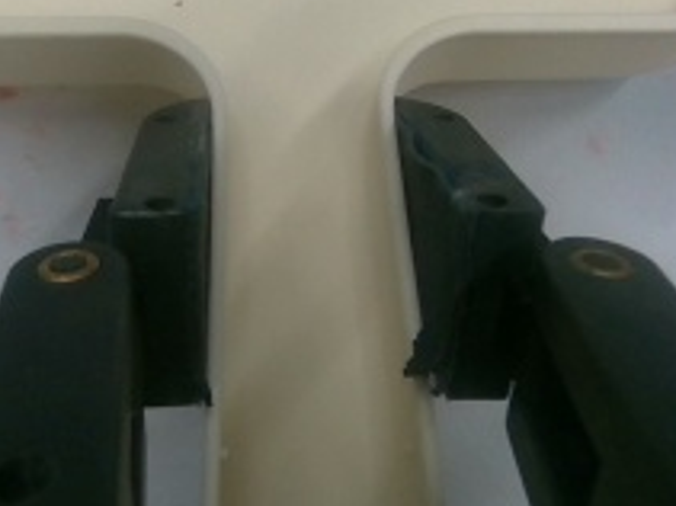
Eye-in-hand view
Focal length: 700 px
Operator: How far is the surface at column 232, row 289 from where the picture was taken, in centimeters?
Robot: 10.0 cm
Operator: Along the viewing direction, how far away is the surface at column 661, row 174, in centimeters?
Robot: 13.7 cm
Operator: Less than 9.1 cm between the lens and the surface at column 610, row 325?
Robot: Yes
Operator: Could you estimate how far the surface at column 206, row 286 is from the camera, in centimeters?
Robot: 7.6 cm
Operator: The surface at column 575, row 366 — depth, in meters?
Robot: 0.064 m
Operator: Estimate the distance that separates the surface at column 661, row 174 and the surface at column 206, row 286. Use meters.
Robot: 0.098 m
